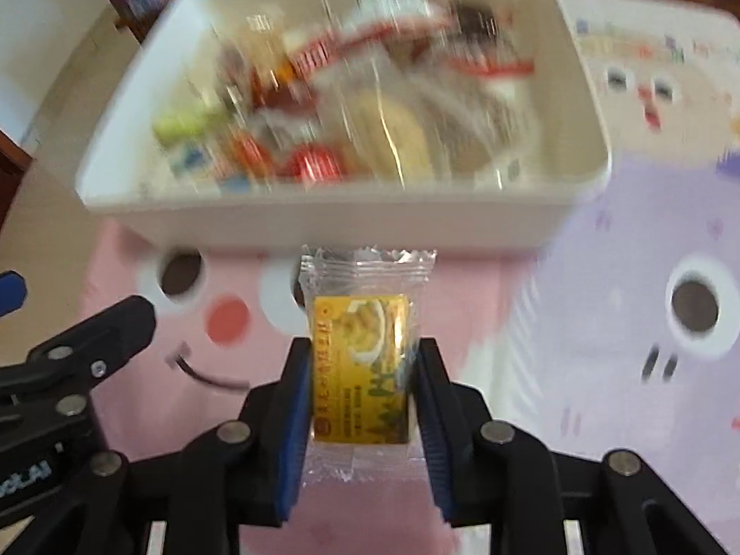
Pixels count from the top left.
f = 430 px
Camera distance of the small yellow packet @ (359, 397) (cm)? Its depth is about 10.4 centimeters.
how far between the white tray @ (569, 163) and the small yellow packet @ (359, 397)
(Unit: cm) About 18.7 centimeters, straight-line.
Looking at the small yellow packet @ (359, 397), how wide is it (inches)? I'd put it at 0.9 inches.
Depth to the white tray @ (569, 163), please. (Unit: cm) It's roughly 22.2 centimeters from the lens.
